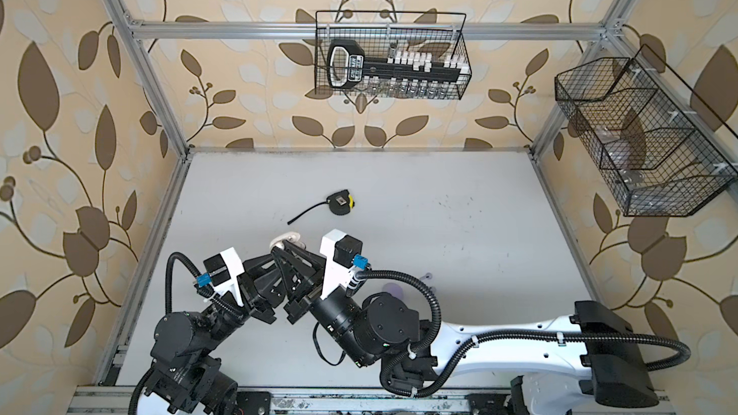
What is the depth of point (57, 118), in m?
0.723
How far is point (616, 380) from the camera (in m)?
0.391
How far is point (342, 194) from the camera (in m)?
1.072
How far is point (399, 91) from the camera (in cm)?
89.5
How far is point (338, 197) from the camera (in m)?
1.069
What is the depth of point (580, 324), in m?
0.434
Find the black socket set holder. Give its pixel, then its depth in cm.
(406, 74), 84.4 cm
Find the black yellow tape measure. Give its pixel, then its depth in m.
(341, 202), 1.051 m
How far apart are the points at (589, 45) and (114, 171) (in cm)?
124.1
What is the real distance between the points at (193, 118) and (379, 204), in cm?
63.7
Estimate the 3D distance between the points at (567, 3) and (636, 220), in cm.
54.1
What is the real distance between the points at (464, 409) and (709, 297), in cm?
50.1
